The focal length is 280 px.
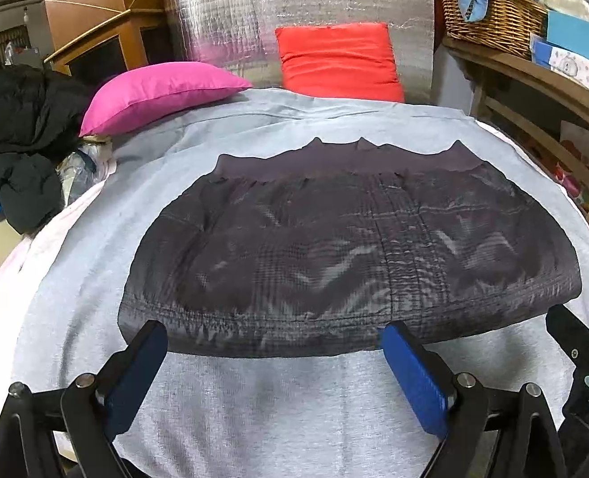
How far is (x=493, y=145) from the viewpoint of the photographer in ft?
1.585

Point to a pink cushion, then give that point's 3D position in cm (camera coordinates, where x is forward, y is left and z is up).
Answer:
(158, 93), at (44.7, 26.4, 29.3)

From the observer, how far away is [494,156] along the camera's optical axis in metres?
0.441

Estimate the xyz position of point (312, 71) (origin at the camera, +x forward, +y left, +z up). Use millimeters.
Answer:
(716, -61, 500)

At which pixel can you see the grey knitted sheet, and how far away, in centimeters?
[283, 421], 18.3 centimeters

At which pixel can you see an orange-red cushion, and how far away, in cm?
(337, 60), 71.0 cm

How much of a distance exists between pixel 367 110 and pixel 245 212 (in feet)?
1.606

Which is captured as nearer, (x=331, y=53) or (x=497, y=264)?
(x=497, y=264)

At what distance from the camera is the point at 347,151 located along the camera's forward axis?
37.5 cm

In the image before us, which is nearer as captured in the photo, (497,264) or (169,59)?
(497,264)

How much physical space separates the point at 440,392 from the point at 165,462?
0.722 feet

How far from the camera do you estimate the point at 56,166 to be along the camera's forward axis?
0.464 meters

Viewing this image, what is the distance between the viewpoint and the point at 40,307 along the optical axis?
0.861ft

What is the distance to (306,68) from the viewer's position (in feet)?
2.368

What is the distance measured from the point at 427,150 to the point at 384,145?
112 millimetres

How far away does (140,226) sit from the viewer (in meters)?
0.355

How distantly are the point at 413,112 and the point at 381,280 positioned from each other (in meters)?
0.602

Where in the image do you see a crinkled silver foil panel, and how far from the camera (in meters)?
[296, 16], 0.703 meters

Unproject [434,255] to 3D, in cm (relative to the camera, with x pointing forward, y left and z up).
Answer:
(21.0, -11.7, -1.3)

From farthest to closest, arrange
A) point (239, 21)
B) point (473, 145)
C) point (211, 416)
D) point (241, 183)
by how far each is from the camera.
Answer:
point (239, 21) > point (473, 145) > point (241, 183) > point (211, 416)

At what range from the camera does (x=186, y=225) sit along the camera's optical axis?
0.915 feet
